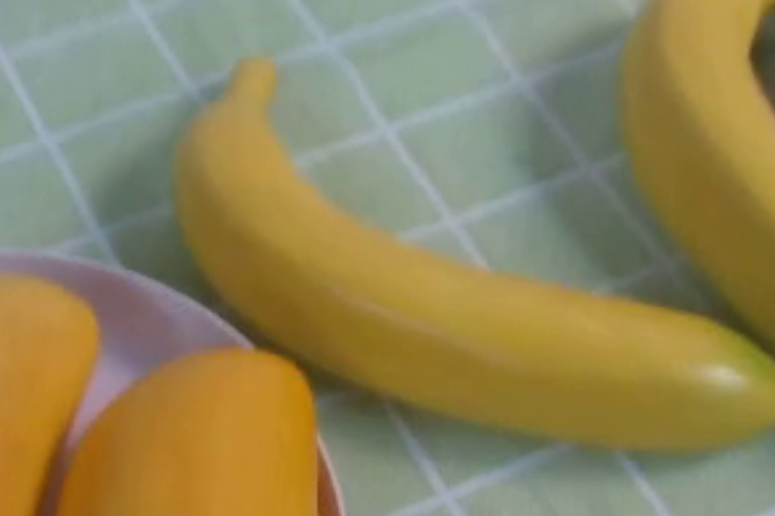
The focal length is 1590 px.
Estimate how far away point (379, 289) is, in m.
0.403
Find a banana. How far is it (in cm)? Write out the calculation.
Position in the image: (493, 350)
Opposite edges: (178, 148), (692, 448)
Size in the image = √((692 − 178)² + (448 − 148)²) = 595 px
Actual size ≈ 15.7 cm
Distance = focal length × actual size ÷ size in the image = 1590 × 15.7 ÷ 595 = 42.0 cm
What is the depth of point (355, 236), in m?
0.414
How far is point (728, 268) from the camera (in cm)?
42.3
